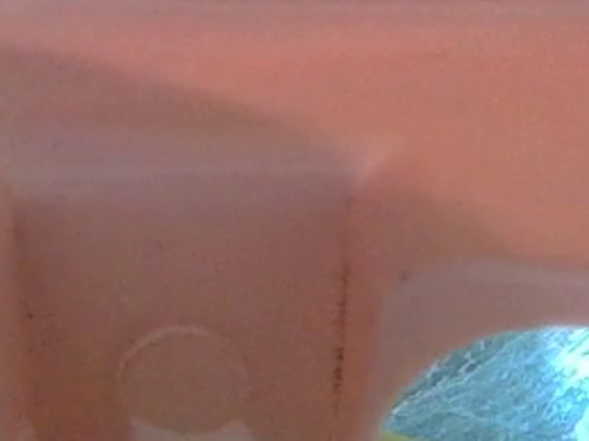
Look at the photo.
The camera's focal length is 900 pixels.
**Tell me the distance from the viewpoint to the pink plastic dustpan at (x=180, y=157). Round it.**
Depth: 0.06 metres.

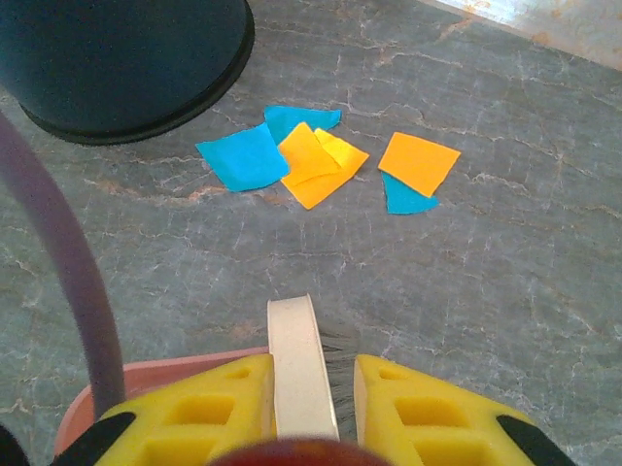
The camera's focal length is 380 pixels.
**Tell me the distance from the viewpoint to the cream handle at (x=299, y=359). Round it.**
Depth: 0.16 metres.

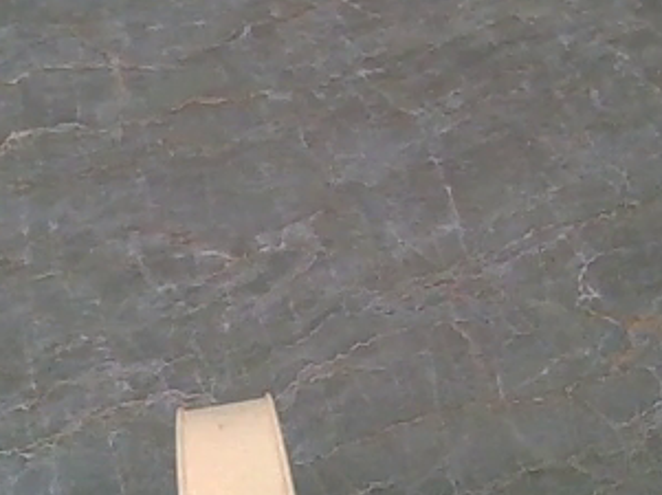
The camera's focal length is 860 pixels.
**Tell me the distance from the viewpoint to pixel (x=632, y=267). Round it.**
Depth: 0.36 metres.

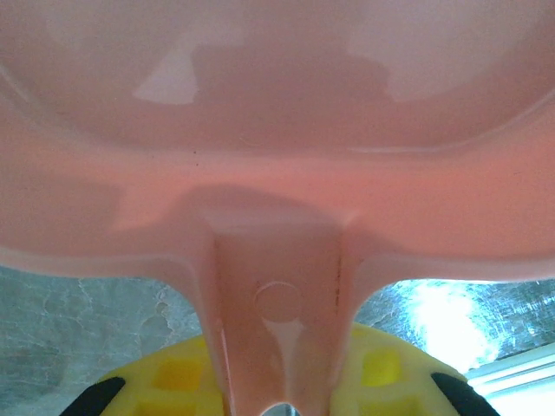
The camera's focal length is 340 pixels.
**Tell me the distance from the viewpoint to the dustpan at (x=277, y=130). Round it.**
Depth: 0.08 metres.

